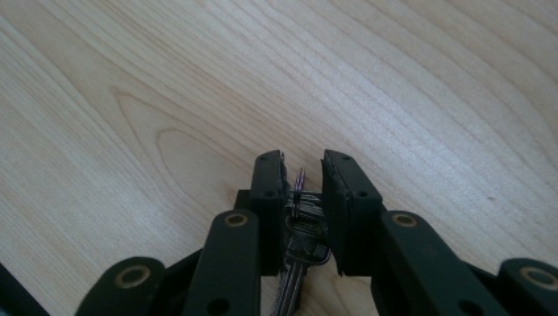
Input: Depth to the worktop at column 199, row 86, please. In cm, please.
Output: approx. 12.9 cm
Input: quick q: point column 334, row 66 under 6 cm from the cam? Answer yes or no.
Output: no
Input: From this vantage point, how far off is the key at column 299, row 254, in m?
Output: approx. 0.101 m
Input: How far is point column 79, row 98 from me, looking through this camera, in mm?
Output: approx. 136 mm
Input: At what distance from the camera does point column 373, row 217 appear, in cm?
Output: approx. 7.4 cm
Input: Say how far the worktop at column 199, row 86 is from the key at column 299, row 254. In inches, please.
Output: approx. 3.3 in
